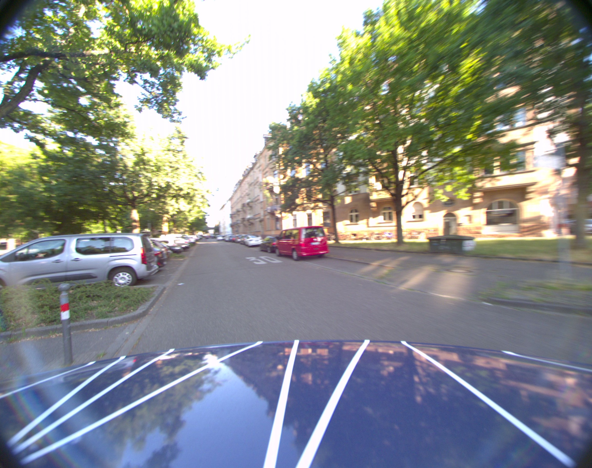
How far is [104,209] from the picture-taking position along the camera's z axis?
58.6ft

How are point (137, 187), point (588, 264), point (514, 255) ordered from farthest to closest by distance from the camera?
point (137, 187), point (514, 255), point (588, 264)

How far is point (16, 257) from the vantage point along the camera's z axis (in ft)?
18.4

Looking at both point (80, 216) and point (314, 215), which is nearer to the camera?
point (80, 216)

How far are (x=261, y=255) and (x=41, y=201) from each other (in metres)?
15.0

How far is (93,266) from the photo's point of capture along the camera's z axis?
20.4 ft

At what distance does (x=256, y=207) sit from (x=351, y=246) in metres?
32.4

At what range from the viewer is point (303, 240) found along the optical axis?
11.2 m

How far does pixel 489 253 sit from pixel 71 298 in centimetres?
1372

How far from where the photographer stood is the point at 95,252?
6.26 metres

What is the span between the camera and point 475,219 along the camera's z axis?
19887mm

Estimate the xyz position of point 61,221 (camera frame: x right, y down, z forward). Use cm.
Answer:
(-1965, -122, 1732)

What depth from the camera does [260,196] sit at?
40.6 metres

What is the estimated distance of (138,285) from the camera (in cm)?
772

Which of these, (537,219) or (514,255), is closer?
(514,255)

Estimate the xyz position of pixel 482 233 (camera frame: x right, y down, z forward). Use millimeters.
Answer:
(17471, -268, 19584)

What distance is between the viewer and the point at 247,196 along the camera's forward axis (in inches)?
2116

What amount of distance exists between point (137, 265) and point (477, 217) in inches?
1022

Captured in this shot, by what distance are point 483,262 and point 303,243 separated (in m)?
7.59

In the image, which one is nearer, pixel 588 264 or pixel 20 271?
pixel 20 271

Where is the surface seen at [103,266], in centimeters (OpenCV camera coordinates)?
(-588, 90, 631)

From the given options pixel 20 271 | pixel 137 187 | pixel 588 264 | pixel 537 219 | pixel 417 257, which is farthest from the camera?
pixel 537 219

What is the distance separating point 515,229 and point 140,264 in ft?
90.2
